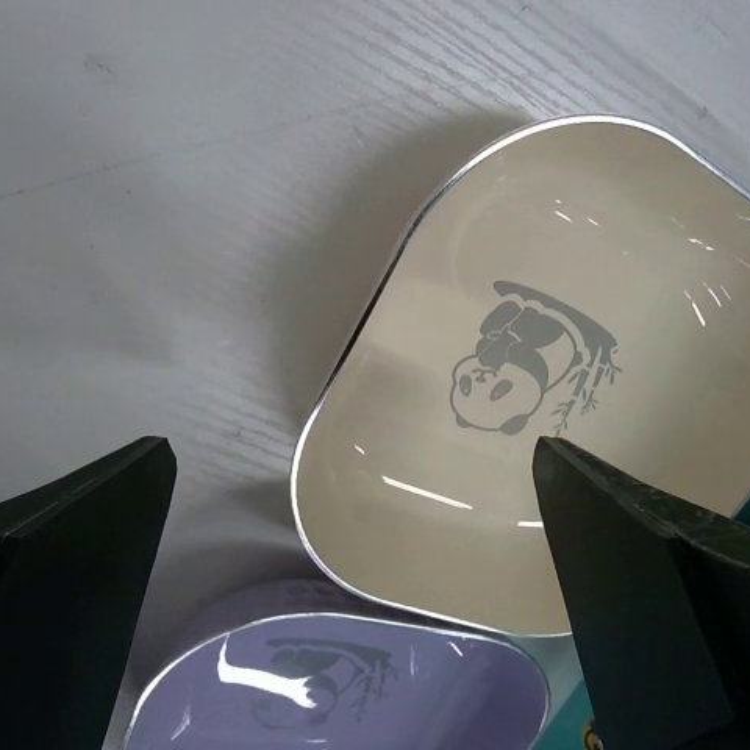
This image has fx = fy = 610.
On the image's horizontal axis, does the purple plate at <327, 675> fall left or right of the cream rounded-square plastic plate at <591, 292>?
Options: left | right

left

Toward the cream rounded-square plastic plate at <591, 292> in the image: is the purple plate at <327, 675> moved up or down?
Options: up | down

up

